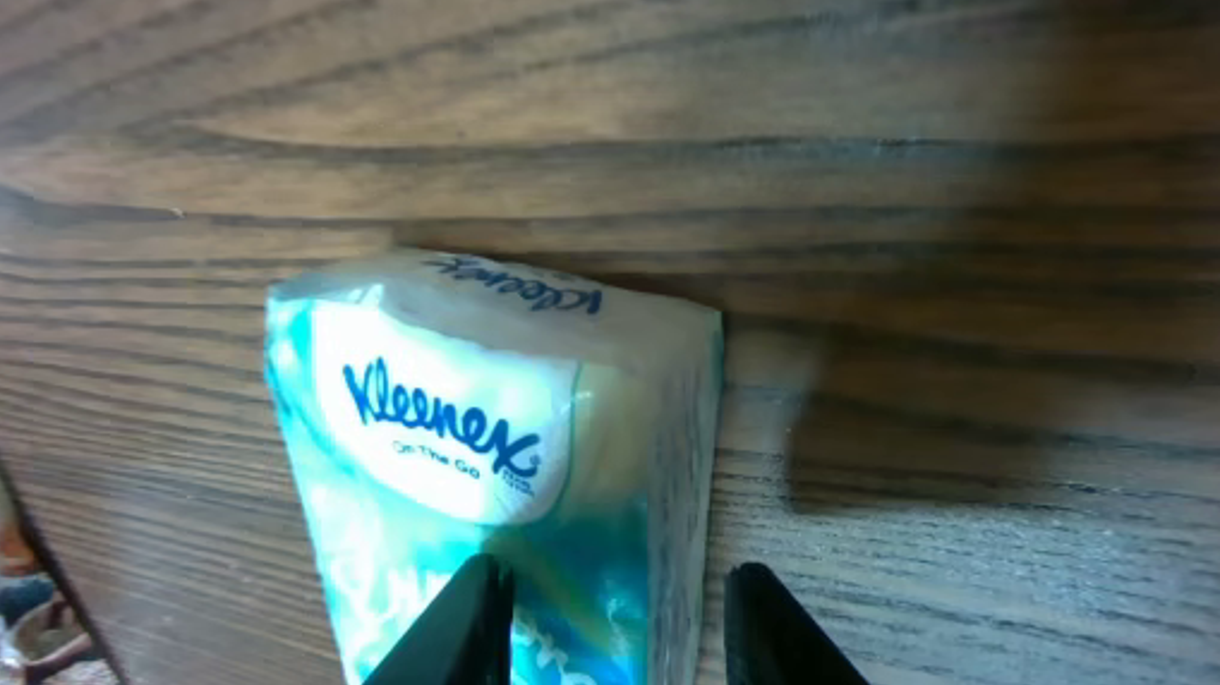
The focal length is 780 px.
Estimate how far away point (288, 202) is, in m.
0.120
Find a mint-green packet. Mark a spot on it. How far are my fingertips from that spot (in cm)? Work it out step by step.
Where the fingertips would meet: pixel (639, 602), depth: about 9.5 cm
Mint-green packet: pixel (494, 389), depth: about 8.5 cm
Forward = object depth - fingertip depth = 8.5 - 9.5 = -1.0 cm
Right of the fingertips: about -1.6 cm
Down from the fingertips: about -2.7 cm
Distance = sqrt(forward^2 + right^2 + down^2) = sqrt((-1.0)^2 + (-1.6)^2 + (-2.7)^2) = 3.3 cm
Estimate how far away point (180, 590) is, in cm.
18.4
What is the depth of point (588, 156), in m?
0.097
